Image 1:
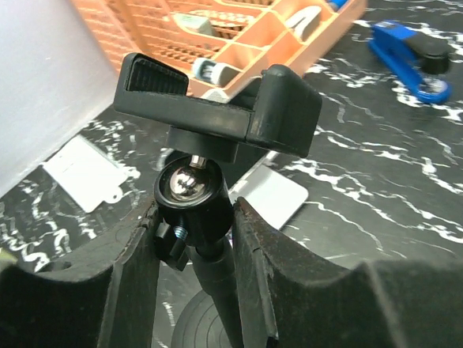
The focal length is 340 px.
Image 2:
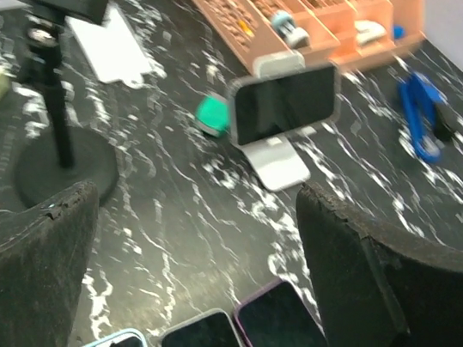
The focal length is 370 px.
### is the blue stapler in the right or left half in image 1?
Right.

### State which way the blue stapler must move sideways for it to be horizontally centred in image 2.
Left.

